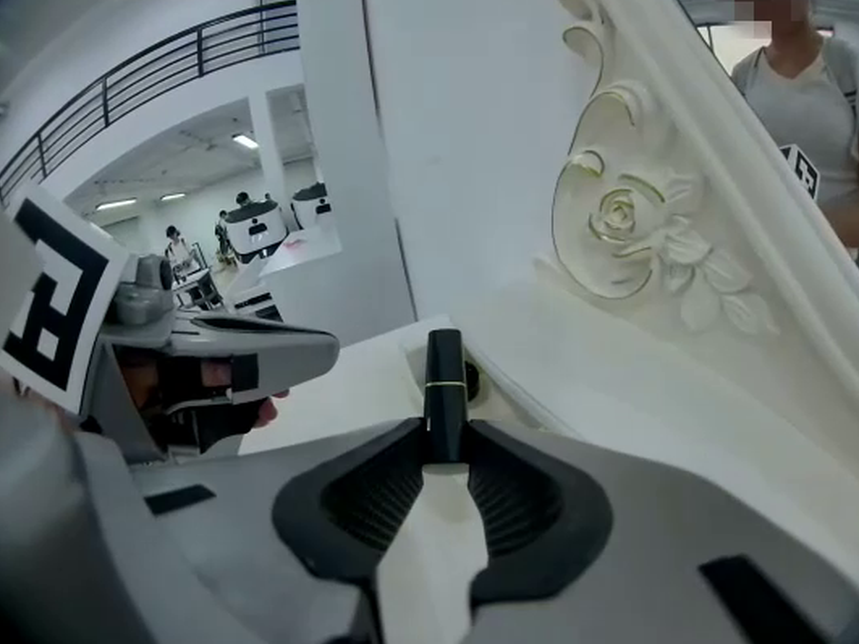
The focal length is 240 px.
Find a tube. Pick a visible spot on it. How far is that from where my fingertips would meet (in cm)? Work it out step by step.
Where the fingertips would meet: at (434, 414), depth ~ 10.7 cm
Tube: at (445, 390), depth ~ 11.7 cm
Ahead = object depth - fingertip depth = 11.7 - 10.7 = 1.0 cm
Right of the fingertips ~ 0.5 cm
Down from the fingertips ~ -0.8 cm
Total distance = sqrt(ahead**2 + right**2 + down**2) = sqrt(1.0**2 + 0.5**2 + (-0.8)**2) = 1.4 cm
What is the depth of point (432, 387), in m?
0.12
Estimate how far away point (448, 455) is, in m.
0.10
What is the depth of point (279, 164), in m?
2.16
